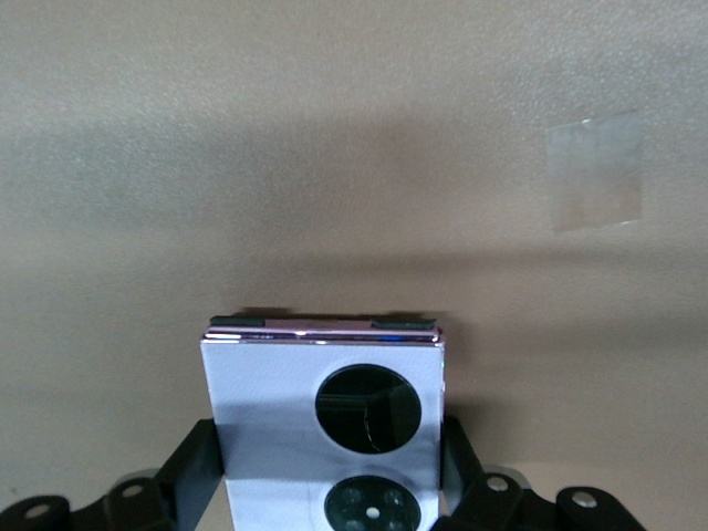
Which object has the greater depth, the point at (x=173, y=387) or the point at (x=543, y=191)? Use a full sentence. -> Out of the point at (x=173, y=387) and the point at (x=543, y=191), the one further from the camera is the point at (x=173, y=387).
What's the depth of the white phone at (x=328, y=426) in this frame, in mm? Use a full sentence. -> Looking through the camera, the white phone at (x=328, y=426) is about 135 millimetres away.
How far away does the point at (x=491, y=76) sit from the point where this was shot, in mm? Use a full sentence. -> The estimated depth of the point at (x=491, y=76) from the camera is 110 millimetres.
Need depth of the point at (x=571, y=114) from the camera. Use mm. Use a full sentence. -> The z-distance from the camera to the point at (x=571, y=114) is 111 millimetres.
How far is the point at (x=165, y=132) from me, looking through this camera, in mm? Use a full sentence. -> The camera sees the point at (x=165, y=132) at a depth of 124 millimetres.
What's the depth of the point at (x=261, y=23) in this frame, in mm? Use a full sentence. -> From the look of it, the point at (x=261, y=23) is 112 millimetres from the camera.
